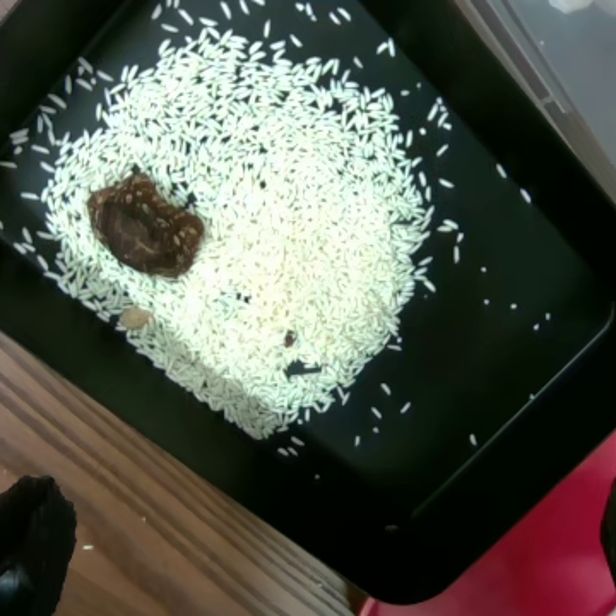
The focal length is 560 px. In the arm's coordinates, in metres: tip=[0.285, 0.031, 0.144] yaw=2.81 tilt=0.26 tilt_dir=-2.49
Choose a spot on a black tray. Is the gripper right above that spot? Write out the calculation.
Black tray: at (399, 503)
Where the gripper would land: (286, 304)
Error right in the picture ≈ 0.056 m
Error up in the picture ≈ -0.108 m
Picture right, in the arm's axes = (cos(yaw), sin(yaw)) = (cos(2.81), sin(2.81)) = (-0.946, 0.326)
Picture up, in the arm's axes = (-sin(yaw), cos(yaw)) = (-0.326, -0.946)
Move = error right × picture right + error up × picture up = 0.056 × (-0.946, 0.326) + (-0.108) × (-0.326, -0.946) = (-0.018, 0.120) m
Target = tip + move = (0.285, 0.031) + (-0.018, 0.120) = (0.267, 0.151) m
Distance to move = √((-0.018)² + 0.120²) = 0.121 m
Lined up (within 0.02 m)? 0.121 ≥ 0.02, so no
